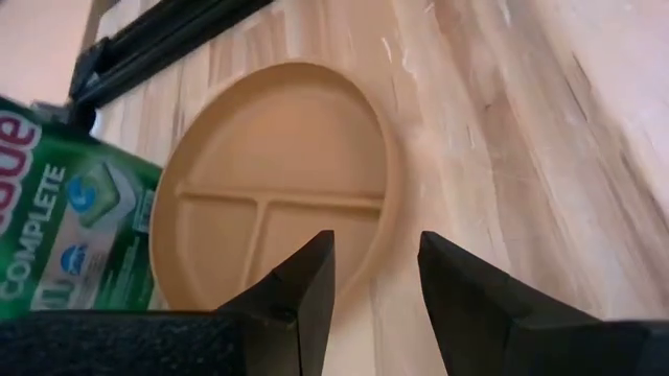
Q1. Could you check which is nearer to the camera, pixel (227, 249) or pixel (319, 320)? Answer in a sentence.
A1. Pixel (319, 320) sits closer.

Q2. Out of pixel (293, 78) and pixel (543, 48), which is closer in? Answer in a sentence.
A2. Pretty sure it's pixel (543, 48).

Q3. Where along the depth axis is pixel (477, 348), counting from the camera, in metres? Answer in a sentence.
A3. Pixel (477, 348) sits about 0.069 metres away.

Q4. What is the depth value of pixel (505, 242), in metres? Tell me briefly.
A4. Close to 0.149 metres.

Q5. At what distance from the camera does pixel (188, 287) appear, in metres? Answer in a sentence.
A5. It's 0.206 metres away.

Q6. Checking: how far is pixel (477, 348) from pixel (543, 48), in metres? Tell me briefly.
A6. Somewhere around 0.165 metres.

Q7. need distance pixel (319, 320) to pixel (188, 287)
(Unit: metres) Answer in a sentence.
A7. That's roughly 0.152 metres.

